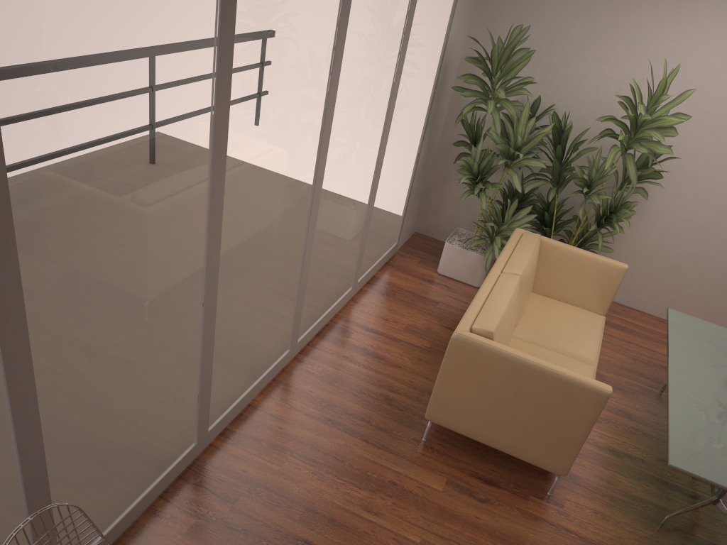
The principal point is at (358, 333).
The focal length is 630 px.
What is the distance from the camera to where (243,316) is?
3.25m

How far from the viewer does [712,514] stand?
3738 millimetres

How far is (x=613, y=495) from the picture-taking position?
3716 millimetres

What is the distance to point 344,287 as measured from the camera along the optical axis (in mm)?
4728

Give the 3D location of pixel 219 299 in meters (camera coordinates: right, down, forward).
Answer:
(-0.65, -0.16, 2.92)

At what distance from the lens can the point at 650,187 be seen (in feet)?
17.3

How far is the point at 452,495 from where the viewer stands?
11.4 feet

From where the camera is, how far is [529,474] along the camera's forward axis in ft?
12.2

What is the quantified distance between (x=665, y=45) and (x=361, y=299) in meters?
3.03

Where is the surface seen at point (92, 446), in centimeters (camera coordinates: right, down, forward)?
(-103, 44, 241)

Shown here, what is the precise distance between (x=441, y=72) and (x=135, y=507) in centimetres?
396

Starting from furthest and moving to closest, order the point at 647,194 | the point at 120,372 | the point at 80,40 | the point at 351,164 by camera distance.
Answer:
the point at 647,194 > the point at 351,164 > the point at 120,372 > the point at 80,40

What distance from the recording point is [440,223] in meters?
6.17

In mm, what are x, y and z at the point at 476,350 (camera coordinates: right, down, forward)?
(628, 94, 3363)

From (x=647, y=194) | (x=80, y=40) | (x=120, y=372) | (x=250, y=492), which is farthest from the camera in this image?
(x=647, y=194)

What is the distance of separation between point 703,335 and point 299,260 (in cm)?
288

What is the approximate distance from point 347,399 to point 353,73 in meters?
1.93

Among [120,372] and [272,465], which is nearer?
[120,372]

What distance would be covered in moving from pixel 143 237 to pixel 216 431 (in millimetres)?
1526

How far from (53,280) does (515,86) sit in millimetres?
3878

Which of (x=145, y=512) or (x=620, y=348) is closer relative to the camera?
(x=145, y=512)

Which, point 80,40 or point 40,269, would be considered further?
point 40,269

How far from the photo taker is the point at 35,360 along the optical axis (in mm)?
1949
